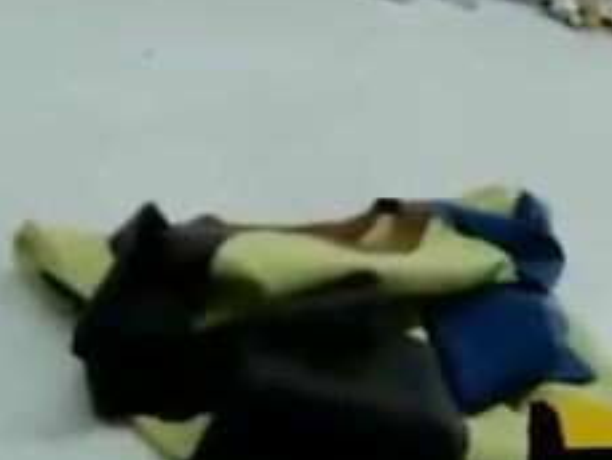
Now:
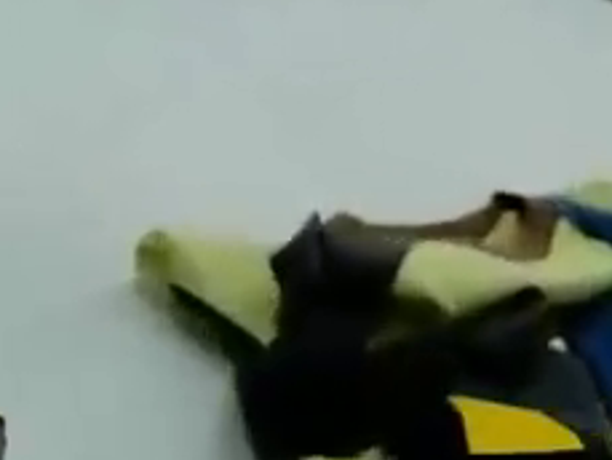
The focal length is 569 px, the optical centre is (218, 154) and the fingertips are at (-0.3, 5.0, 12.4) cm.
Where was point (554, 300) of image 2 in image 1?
[404, 289]
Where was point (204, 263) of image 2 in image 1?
[64, 250]
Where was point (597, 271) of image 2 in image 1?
[463, 265]
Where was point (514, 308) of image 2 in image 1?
[345, 292]
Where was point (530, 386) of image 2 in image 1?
[370, 369]
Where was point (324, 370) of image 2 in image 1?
[148, 342]
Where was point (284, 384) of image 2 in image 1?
[113, 348]
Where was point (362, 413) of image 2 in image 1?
[185, 381]
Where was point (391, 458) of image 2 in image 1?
[218, 424]
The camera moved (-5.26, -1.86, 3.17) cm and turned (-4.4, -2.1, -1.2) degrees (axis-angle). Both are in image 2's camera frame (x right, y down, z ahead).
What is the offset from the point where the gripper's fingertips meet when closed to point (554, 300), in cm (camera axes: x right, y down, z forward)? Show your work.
Match in image 1: (404, 289)
Lens distortion: too large to triangulate
Estimated depth ~ 20.2 cm
Right of the camera ~ 14.0 cm
Down from the camera ~ 6.1 cm
From the fingertips = (right, down, depth) - fingertips = (14.0, 6.1, 20.2) - (-0.3, 5.0, 12.4) = (14.3, 1.1, 7.8) cm
Between the fingers? no
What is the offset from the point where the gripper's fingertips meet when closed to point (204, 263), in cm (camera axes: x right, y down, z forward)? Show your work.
Match in image 1: (64, 250)
Lens distortion: small
With the camera's turn undone = (64, 250) rotated by (4.4, 2.1, 1.2) degrees = (86, 202)
Shift in x = 86 - 204 = -118 px
Pixels from centre = 86 - 218 = -132 px
Depth = (focal length * move right - pixels from centre * move ahead) / shift = (569 * (-5.26) - (-132) * 3.17) / (-118) = (-2992.94 - (-418.44)) / (-118) = -2574.5 / (-118) = 21.8 cm
Right of the camera = (x - centre x) * depth / focal length = (204 - 218) * 21.8 / 569 = -0.5 cm
Down from the camera = (y - centre y) * depth / focal length = (263 - 154) * 21.8 / 569 = 4.2 cm
From the fingertips = (right, down, depth) - fingertips = (-0.5, 4.2, 21.8) - (-0.3, 5.0, 12.4) = (-0.2, -0.8, 9.4) cm
Between the fingers? no
